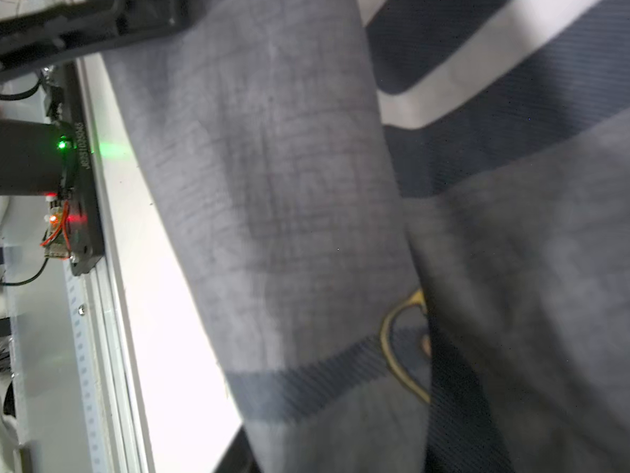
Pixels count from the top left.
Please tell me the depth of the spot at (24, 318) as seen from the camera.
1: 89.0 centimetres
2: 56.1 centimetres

2

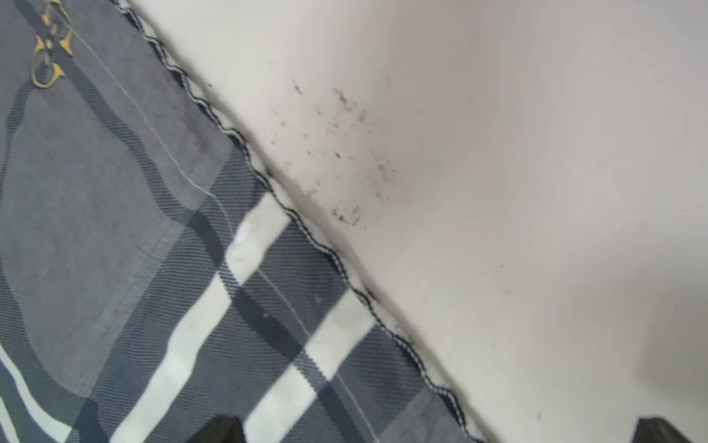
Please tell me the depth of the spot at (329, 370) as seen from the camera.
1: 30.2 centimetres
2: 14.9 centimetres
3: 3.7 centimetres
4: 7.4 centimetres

2

